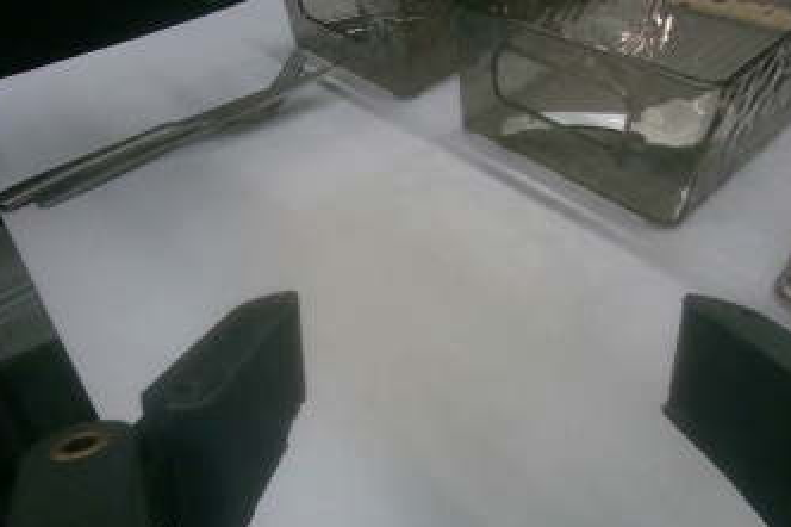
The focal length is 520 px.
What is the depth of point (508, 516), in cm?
17.1
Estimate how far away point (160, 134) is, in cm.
33.3
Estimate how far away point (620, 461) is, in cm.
18.1
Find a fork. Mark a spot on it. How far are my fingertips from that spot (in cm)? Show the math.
Where the fingertips would meet: pixel (480, 316), depth: about 11.2 cm
Fork: pixel (75, 177), depth: about 31.6 cm
Forward = object depth - fingertip depth = 31.6 - 11.2 = 20.4 cm
Right of the fingertips: about -23.3 cm
Down from the fingertips: about -7.3 cm
Total distance = sqrt(forward^2 + right^2 + down^2) = sqrt(20.4^2 + (-23.3)^2 + (-7.3)^2) = 31.8 cm
